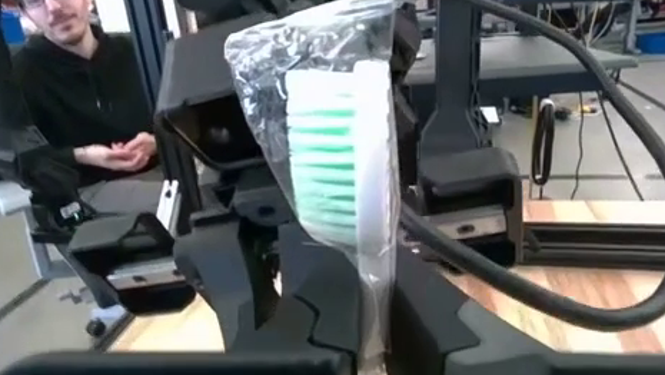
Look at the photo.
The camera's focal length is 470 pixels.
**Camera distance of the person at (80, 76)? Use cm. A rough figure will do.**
124 cm

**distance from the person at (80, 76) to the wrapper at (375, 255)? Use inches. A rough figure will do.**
54 in

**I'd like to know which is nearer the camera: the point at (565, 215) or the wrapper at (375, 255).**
the wrapper at (375, 255)

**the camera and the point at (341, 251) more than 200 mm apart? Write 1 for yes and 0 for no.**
0

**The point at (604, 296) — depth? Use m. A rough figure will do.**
0.49 m

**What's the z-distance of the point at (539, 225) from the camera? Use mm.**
599 mm

